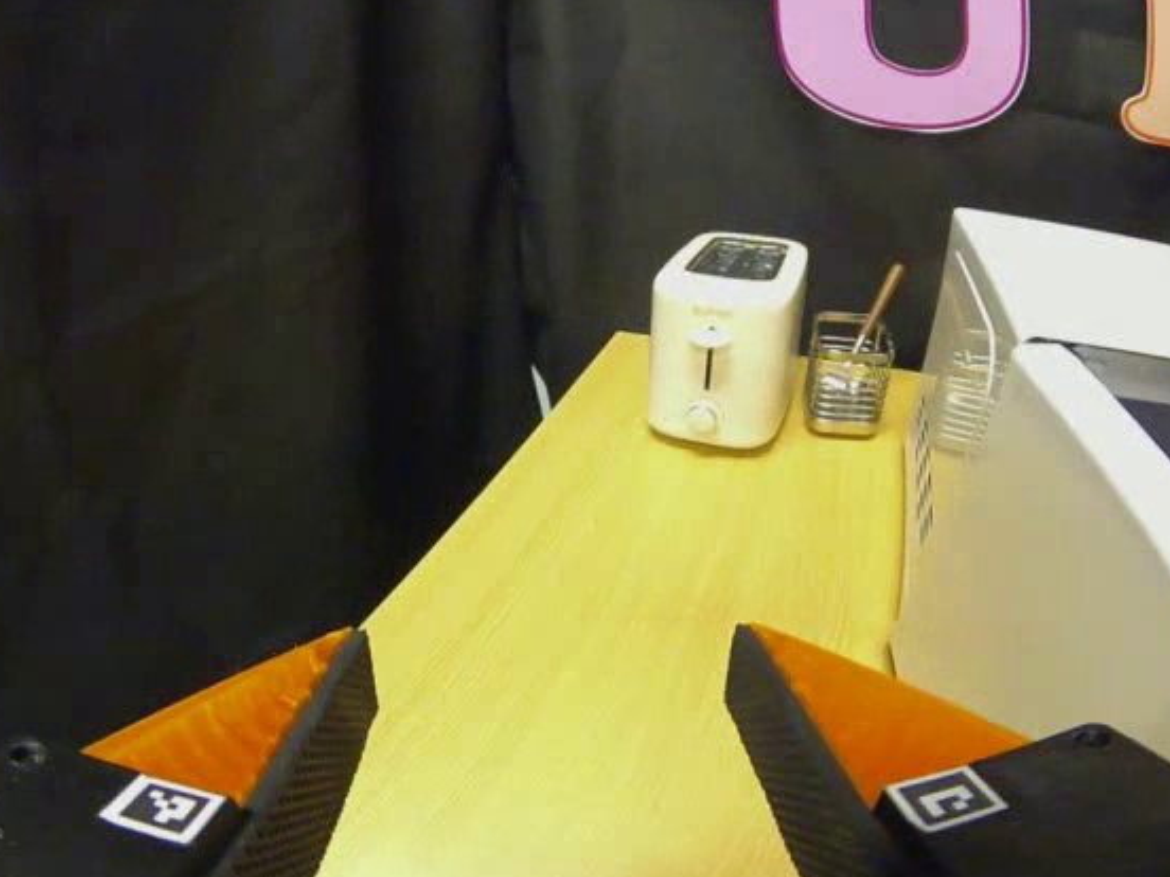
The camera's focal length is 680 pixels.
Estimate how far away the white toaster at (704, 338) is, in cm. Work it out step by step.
True size ≈ 12.7 cm
Endpoints: (652, 336), (798, 344)
Apparent size = √((798 − 652)² + (344 − 336)²) = 146 px
Distance = focal length × true size / apparent size = 680 × 12.7 / 146 = 59.2 cm
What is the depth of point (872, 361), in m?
0.602
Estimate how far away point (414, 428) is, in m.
0.730
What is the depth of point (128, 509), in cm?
39.2
